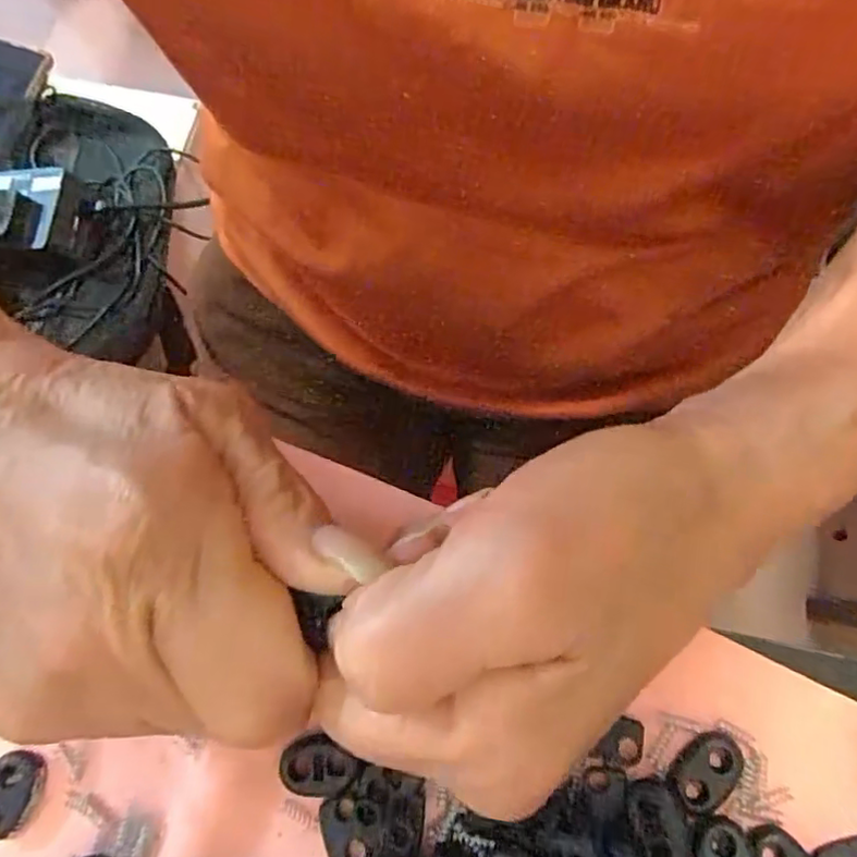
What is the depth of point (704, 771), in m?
0.170
